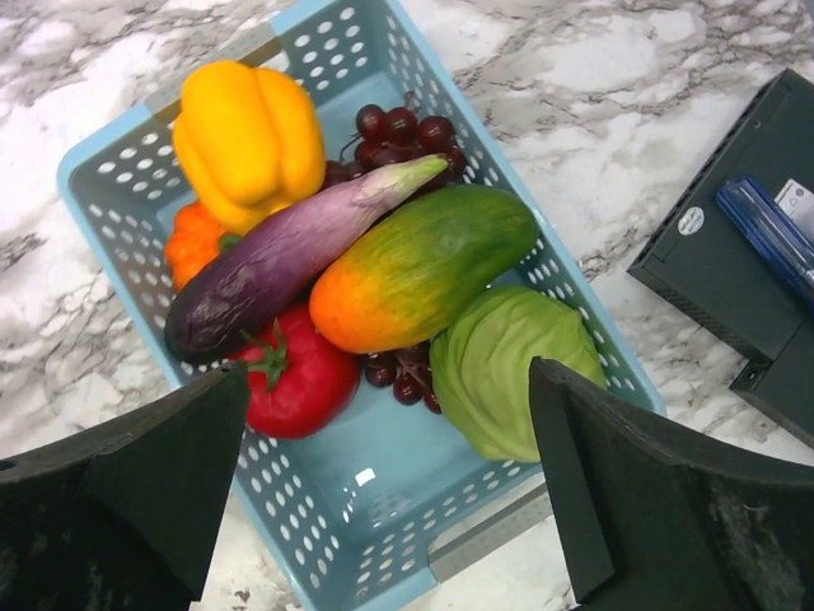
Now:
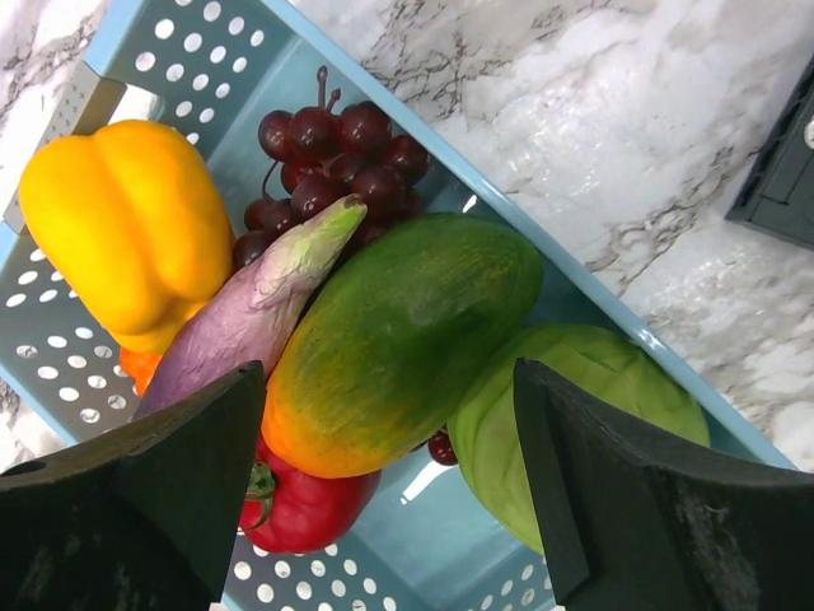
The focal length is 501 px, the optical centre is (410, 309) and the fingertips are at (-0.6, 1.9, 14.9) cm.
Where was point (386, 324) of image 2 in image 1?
[449, 228]
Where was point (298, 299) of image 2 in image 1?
[379, 210]
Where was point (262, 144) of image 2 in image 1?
[358, 122]
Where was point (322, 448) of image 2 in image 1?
[371, 309]
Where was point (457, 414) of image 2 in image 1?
[456, 323]
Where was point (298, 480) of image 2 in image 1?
[308, 362]
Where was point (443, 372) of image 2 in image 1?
[472, 271]
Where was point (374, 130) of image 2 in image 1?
[444, 135]
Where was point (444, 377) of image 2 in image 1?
[470, 276]
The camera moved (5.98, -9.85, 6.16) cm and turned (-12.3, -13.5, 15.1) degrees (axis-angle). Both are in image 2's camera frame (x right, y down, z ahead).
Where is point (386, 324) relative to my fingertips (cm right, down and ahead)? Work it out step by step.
In image 1: (449, 228)
Lens distortion: small
Without the rotation = (449, 228) rotated by (12.3, 13.5, -15.1) degrees = (537, 81)
Disparity in y = 81 - 324 = -243 px
Pixels from centre = 81 - 309 = -228 px
Depth = (focal length · move down - pixels from centre · move ahead) / disparity = (501 · (-9.85) - (-228) · 6.16) / (-243) = (-4934.85 - (-1404.48)) / (-243) = -3530.37 / (-243) = 14.5 cm
Right of the camera = (x - centre x) · depth / focal length = (386 - 410) · 14.5 / 501 = -0.7 cm
Down from the camera = (y - centre y) · depth / focal length = (324 - 309) · 14.5 / 501 = 0.4 cm
Offset = (right, down, depth) - fingertips = (-0.7, 0.4, 14.5) - (-0.6, 1.9, 14.9) = (-0.1, -1.5, -0.4) cm
Between the fingers? maybe
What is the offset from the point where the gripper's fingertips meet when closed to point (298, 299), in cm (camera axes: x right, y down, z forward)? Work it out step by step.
In image 1: (379, 210)
Lens distortion: small
Without the rotation = (379, 210) rotated by (12.3, 13.5, -15.1) degrees = (457, 88)
Disparity in y = 88 - 299 = -211 px
Pixels from centre = 88 - 309 = -221 px
Depth = (focal length · move down - pixels from centre · move ahead) / disparity = (501 · (-9.85) - (-221) · 6.16) / (-211) = (-4934.85 - (-1361.36)) / (-211) = -3573.49 / (-211) = 16.9 cm
Right of the camera = (x - centre x) · depth / focal length = (298 - 410) · 16.9 / 501 = -3.8 cm
Down from the camera = (y - centre y) · depth / focal length = (299 - 309) · 16.9 / 501 = -0.3 cm
Offset = (right, down, depth) - fingertips = (-3.8, -0.3, 16.9) - (-0.6, 1.9, 14.9) = (-3.2, -2.2, 2.0) cm
Between the fingers? no
